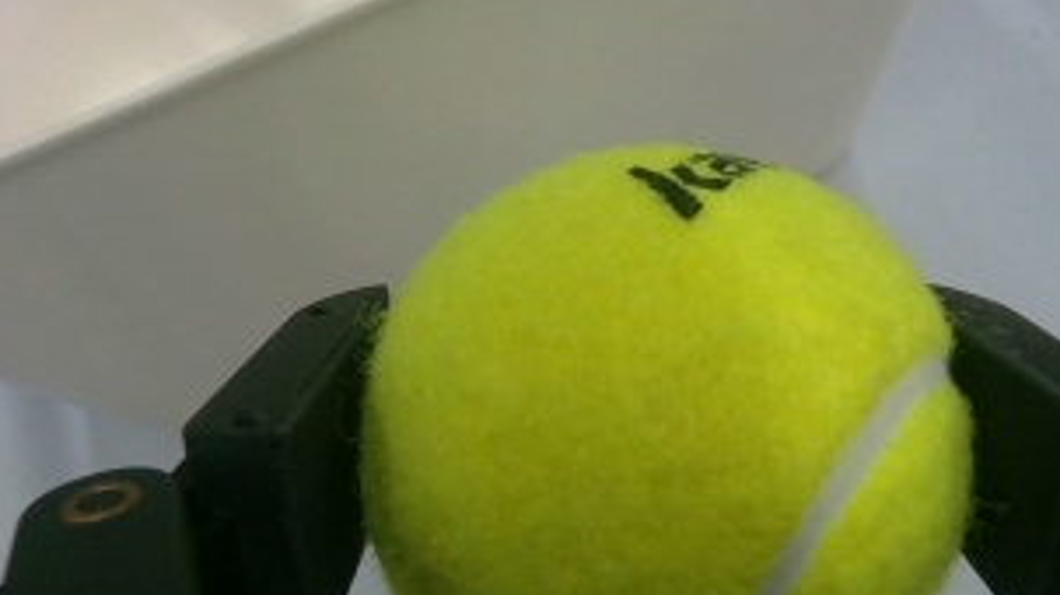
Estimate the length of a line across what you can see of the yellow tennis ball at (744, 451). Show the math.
Real size ≈ 6.4 cm
Edges: (365, 451), (967, 451)
Size in the image = 967 - 365 = 602 px
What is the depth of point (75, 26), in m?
0.253
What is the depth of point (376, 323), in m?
0.096
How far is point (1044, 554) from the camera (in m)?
0.076
